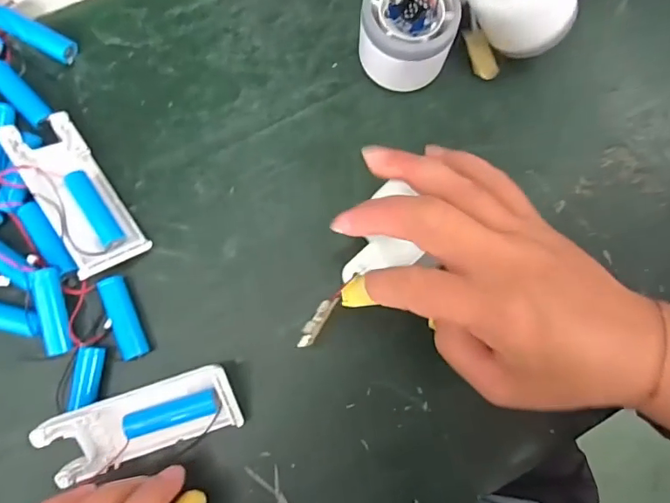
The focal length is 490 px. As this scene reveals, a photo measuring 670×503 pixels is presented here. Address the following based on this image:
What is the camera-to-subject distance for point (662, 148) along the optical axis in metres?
0.324

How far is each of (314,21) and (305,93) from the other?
0.175ft

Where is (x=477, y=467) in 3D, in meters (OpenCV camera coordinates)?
(0.087, 0.131, 0.293)

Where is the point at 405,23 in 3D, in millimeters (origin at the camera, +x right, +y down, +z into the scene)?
(42, -137, 289)

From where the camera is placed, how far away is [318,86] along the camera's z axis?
13.08 inches

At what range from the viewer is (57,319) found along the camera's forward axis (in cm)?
29.6

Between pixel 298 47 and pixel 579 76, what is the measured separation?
0.650ft

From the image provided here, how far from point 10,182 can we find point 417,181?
248mm

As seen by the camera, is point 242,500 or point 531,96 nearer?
point 242,500

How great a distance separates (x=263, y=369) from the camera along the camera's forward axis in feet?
1.008

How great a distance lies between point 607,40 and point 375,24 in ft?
0.592

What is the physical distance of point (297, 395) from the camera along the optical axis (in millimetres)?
304

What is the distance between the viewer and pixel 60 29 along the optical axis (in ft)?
1.097

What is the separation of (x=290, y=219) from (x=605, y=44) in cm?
25.5

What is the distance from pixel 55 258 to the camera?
0.991ft

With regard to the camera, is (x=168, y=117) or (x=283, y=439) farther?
(x=168, y=117)

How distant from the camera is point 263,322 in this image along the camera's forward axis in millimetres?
312

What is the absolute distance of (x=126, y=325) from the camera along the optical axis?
0.984 ft

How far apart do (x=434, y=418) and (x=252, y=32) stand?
0.924ft

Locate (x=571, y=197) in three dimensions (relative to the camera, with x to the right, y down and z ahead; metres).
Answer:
(0.159, -0.036, 0.319)
